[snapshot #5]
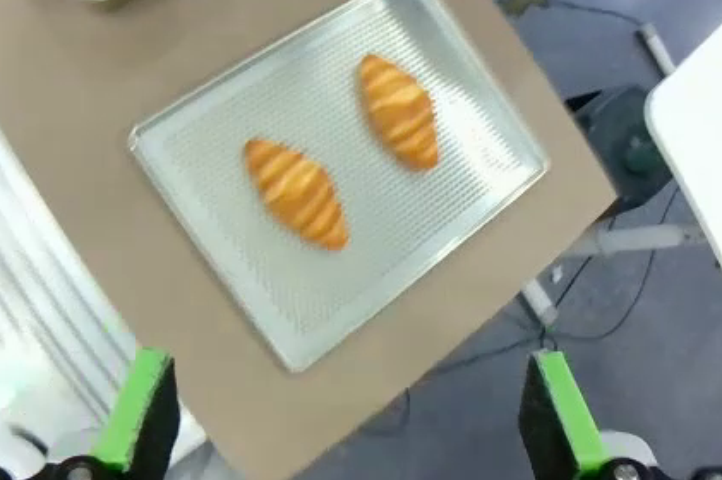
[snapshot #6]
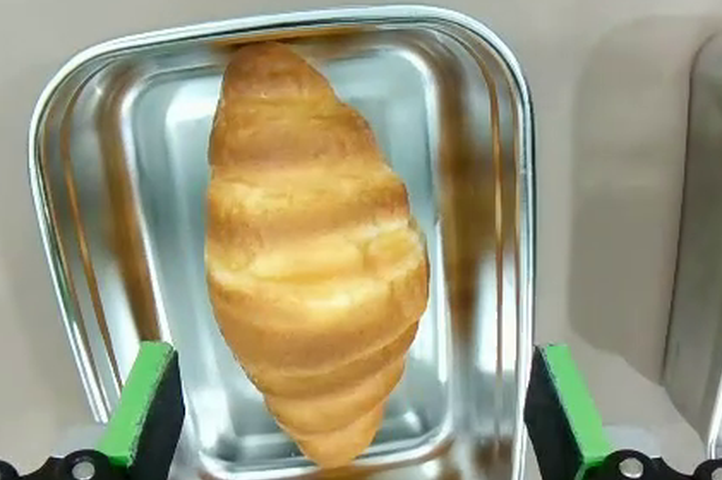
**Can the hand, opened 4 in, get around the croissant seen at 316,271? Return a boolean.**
True

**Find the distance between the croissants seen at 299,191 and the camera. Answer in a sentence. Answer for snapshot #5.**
It's roughly 24.2 in from the lens.

